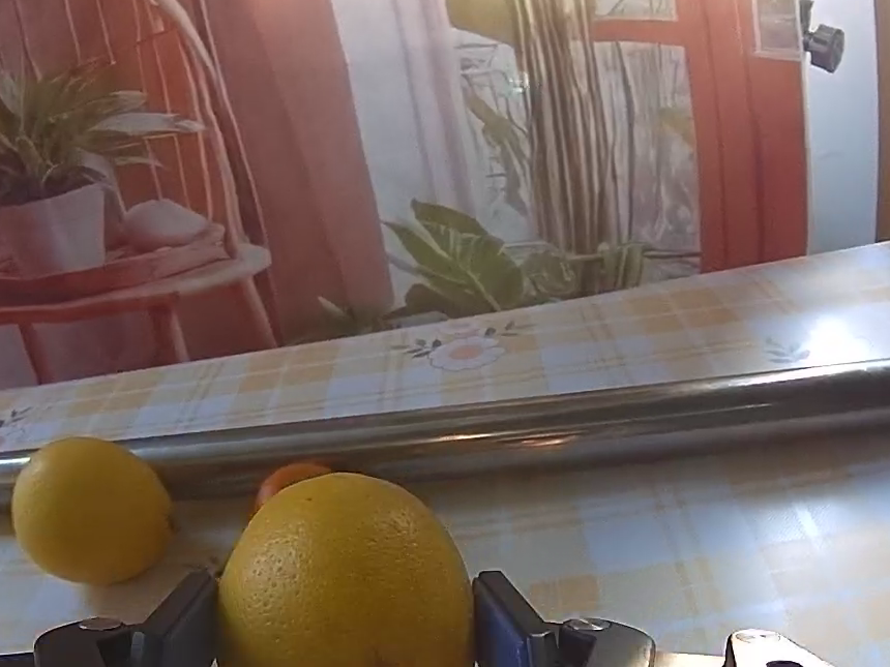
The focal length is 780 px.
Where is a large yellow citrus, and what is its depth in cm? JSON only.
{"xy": [346, 616], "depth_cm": 11.5}
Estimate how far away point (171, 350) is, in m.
0.779
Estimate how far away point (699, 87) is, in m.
0.539
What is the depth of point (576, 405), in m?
0.271
